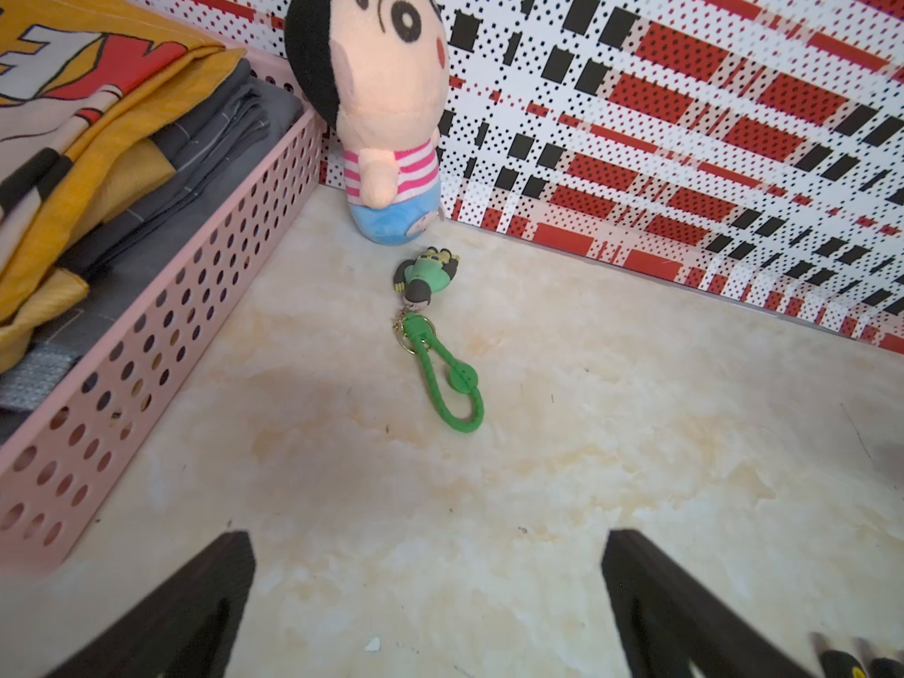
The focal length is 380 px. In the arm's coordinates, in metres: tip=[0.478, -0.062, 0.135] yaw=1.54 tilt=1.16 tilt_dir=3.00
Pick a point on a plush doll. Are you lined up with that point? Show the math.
Plush doll: at (366, 50)
Spot straight below the gripper: (364, 606)
Error right in the image ≈ -0.040 m
Error up in the image ≈ 0.229 m
Image right, in the arm's axes = (cos(yaw), sin(yaw)) = (cos(1.54), sin(1.54)) = (0.031, 1.000)
Image up, in the arm's axes = (-sin(yaw), cos(yaw)) = (-1.000, 0.031)
Move = error right × image right + error up × image up = -0.040 × (0.031, 1.000) + 0.229 × (-1.000, 0.031) = (-0.230, -0.033) m
New position = tip + move = (0.478, -0.062) + (-0.230, -0.033) = (0.248, -0.095) m
Length of the move = √((-0.230)² + (-0.033)²) = 0.232 m
Lined up (within 0.02 m)? 0.232 ≥ 0.02, so no
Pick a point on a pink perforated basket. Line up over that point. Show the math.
Pink perforated basket: at (16, 514)
Spot straight below the gripper: (364, 606)
Error right in the image ≈ -0.132 m
Error up in the image ≈ 0.018 m
Image right, in the arm's axes = (cos(yaw), sin(yaw)) = (cos(1.54), sin(1.54)) = (0.031, 1.000)
Image up, in the arm's axes = (-sin(yaw), cos(yaw)) = (-1.000, 0.031)
Move = error right × image right + error up × image up = -0.132 × (0.031, 1.000) + 0.018 × (-1.000, 0.031) = (-0.022, -0.131) m
New position = tip + move = (0.478, -0.062) + (-0.022, -0.131) = (0.456, -0.193) m
Length of the move = √((-0.022)² + (-0.131)²) = 0.133 m
Lined up already (within 0.02 m)? 0.133 ≥ 0.02, so no
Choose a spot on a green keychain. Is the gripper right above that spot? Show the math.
Green keychain: at (423, 276)
Spot straight below the gripper: (364, 606)
Error right in the image ≈ 0.023 m
Error up in the image ≈ 0.201 m
Image right, in the arm's axes = (cos(yaw), sin(yaw)) = (cos(1.54), sin(1.54)) = (0.031, 1.000)
Image up, in the arm's axes = (-sin(yaw), cos(yaw)) = (-1.000, 0.031)
Move = error right × image right + error up × image up = 0.023 × (0.031, 1.000) + 0.201 × (-1.000, 0.031) = (-0.200, 0.029) m
New position = tip + move = (0.478, -0.062) + (-0.200, 0.029) = (0.278, -0.033) m
Length of the move = √((-0.200)² + 0.029²) = 0.202 m
Lined up (within 0.02 m)? 0.202 ≥ 0.02, so no
